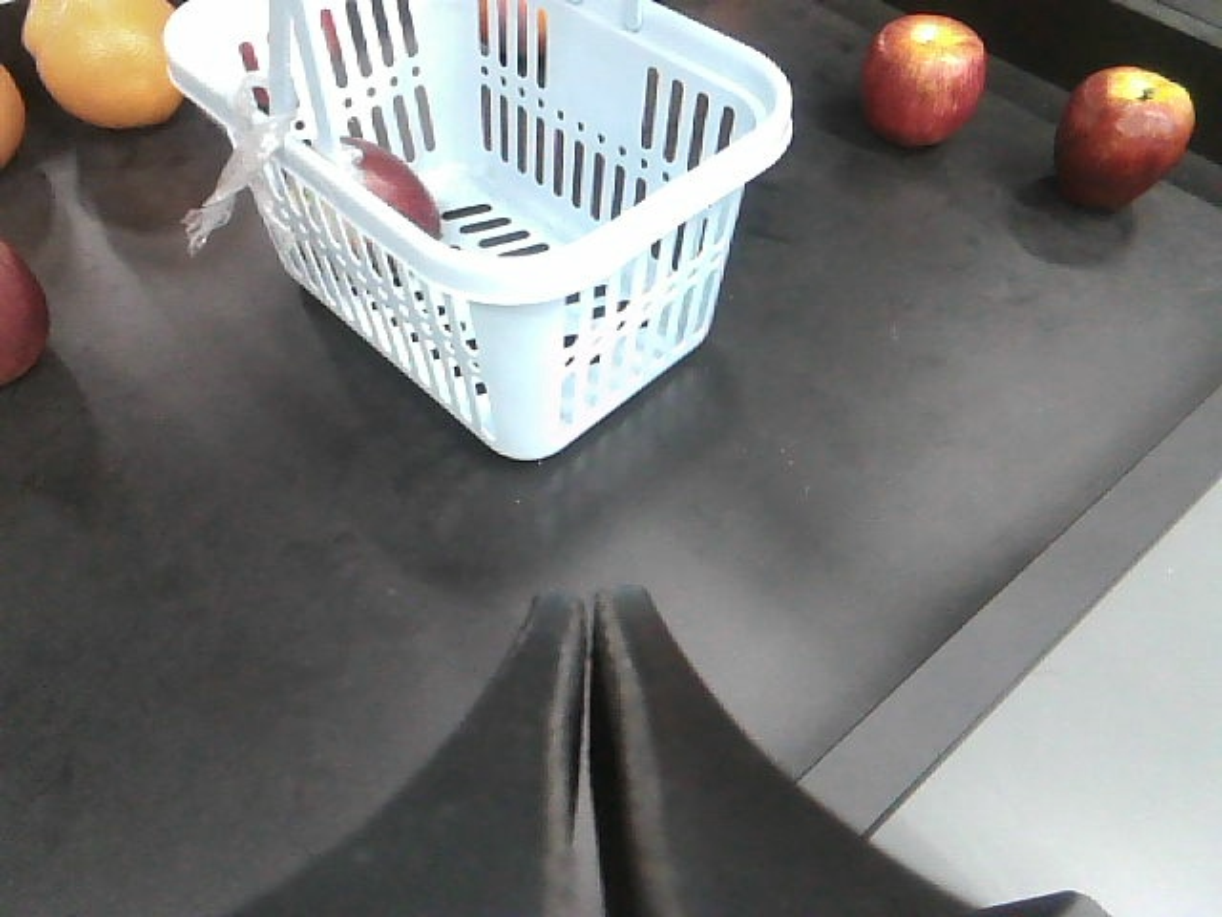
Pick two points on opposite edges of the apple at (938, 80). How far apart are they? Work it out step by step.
Actual size ≈ 7.5 cm
Endpoints: (862, 80), (984, 80)
Size in the image = 984 − 862 = 122 px
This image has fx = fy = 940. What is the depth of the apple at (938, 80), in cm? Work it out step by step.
Distance = focal length × actual size ÷ size in the image = 940 × 7.5 ÷ 122 = 57.8 cm
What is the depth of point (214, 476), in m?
0.462
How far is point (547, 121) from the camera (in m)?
0.543
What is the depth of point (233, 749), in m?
0.375
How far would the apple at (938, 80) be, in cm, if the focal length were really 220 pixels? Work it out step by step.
Distance = focal length × actual size ÷ size in the image = 220 × 7.5 ÷ 122 = 13.5 cm
